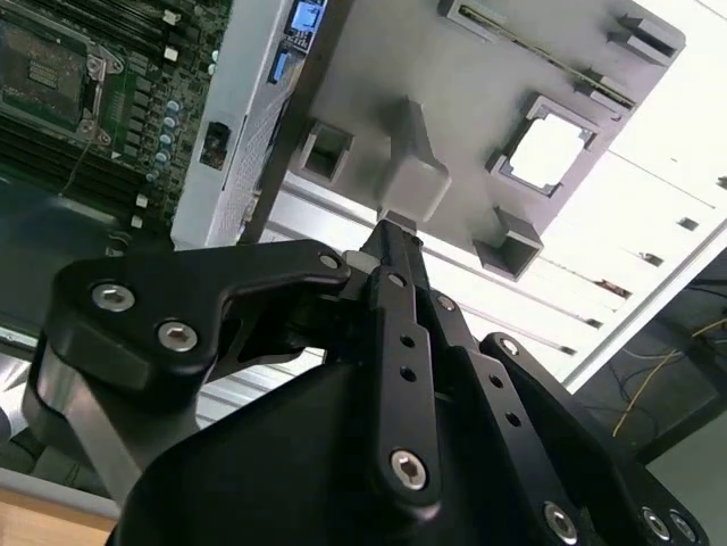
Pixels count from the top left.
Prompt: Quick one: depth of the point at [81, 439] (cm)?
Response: 7.1 cm

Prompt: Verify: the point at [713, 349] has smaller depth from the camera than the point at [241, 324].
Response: No

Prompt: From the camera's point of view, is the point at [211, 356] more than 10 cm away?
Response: No

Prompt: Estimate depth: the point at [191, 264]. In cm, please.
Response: 8.8 cm

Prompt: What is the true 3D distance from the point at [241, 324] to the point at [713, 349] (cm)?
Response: 182.2 cm

